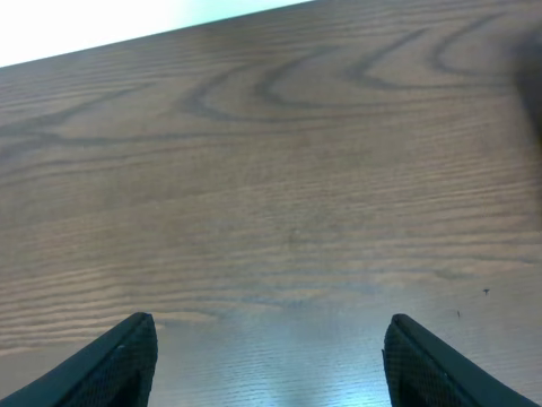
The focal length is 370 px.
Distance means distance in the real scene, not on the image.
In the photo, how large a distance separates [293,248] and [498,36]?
1.120 feet

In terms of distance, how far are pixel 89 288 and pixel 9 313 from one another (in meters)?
0.10

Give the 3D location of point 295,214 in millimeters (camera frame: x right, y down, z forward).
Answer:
(27, 12, 414)

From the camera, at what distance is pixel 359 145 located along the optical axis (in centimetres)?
42.0

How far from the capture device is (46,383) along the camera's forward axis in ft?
0.19

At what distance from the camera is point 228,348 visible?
1.312ft

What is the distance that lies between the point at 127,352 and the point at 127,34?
1.527ft

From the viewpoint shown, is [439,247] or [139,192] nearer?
[439,247]

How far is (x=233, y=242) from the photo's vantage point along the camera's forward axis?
415 mm

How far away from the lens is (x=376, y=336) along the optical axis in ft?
1.28

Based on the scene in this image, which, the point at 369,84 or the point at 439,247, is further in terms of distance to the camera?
the point at 369,84

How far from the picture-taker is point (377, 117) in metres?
0.42

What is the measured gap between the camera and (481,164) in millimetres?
407

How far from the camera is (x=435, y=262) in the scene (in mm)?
397

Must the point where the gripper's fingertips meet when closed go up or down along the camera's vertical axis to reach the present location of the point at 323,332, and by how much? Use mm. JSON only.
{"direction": "down", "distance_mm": 105}

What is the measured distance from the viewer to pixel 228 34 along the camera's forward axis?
448 mm

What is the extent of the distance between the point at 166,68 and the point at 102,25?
0.09 m

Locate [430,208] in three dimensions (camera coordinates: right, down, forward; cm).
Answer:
(17.6, 0.6, 40.5)

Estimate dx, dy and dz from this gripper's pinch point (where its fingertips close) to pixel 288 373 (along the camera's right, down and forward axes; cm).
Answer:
(2.1, 14.8, 29.7)

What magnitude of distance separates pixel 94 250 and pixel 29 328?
116mm

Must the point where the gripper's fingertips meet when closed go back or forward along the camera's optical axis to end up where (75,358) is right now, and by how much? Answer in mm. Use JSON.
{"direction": "back", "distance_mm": 27}

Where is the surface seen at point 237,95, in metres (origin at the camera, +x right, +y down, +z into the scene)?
(-0.040, -0.128, 0.437)

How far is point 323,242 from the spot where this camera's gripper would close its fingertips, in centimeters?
31.9

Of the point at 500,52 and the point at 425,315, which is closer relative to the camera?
the point at 425,315

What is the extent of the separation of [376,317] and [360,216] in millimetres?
109
